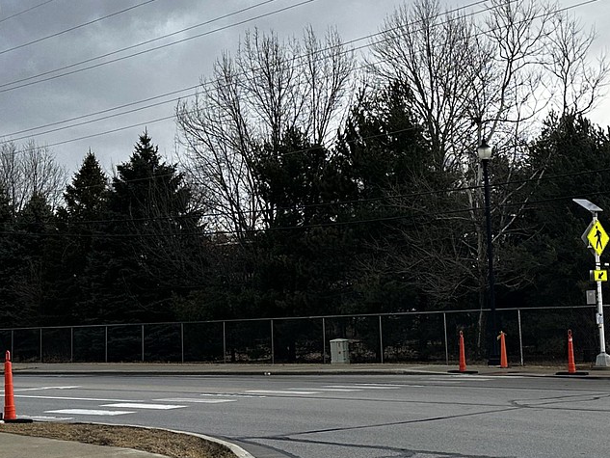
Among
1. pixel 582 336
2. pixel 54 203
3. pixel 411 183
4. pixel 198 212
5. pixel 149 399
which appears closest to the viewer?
pixel 149 399

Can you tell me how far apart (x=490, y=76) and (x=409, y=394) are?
2258 centimetres

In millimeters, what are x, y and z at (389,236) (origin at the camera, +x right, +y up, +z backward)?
(3572, -327, -37889)

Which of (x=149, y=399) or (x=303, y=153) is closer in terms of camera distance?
(x=149, y=399)

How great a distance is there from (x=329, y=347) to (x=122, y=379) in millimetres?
10101

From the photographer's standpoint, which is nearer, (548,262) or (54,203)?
(548,262)

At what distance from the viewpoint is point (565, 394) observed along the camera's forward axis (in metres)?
18.2

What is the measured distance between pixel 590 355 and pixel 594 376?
265 inches

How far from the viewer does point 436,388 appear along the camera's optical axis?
20909 mm

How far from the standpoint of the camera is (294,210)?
41244 millimetres

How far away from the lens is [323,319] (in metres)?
36.1

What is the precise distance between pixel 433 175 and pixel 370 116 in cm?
570

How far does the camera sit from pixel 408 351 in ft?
112

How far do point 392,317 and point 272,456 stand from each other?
78.2 feet

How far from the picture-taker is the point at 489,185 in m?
32.5

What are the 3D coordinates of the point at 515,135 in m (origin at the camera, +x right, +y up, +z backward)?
(8.71, 3.87, -37.40)

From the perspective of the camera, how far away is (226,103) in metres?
45.7

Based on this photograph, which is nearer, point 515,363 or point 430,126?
point 515,363

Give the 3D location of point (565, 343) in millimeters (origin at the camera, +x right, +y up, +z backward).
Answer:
(8968, -3951, -30844)

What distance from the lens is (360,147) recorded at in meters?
40.1

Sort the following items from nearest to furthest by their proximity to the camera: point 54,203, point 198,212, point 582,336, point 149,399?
1. point 149,399
2. point 582,336
3. point 198,212
4. point 54,203

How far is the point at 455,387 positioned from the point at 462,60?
21104mm

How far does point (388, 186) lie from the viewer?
38837 mm
